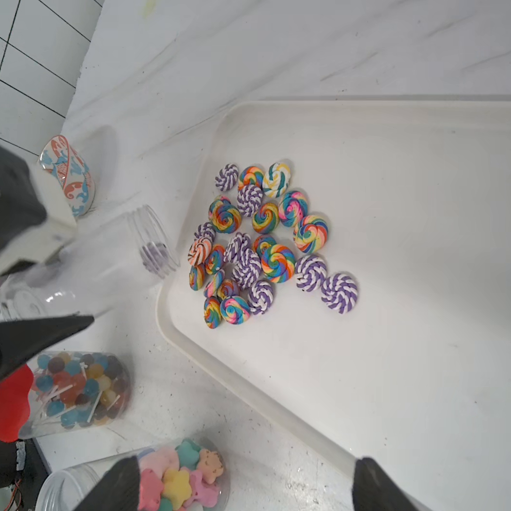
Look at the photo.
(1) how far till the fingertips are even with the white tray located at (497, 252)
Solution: About 10.9 cm along the axis.
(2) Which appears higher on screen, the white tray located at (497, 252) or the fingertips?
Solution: The white tray located at (497, 252) is higher in the shot.
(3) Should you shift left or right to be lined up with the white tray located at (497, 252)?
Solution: The answer is right.
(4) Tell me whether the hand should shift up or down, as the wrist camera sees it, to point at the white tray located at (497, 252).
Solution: It has to go up to point at the white tray located at (497, 252).
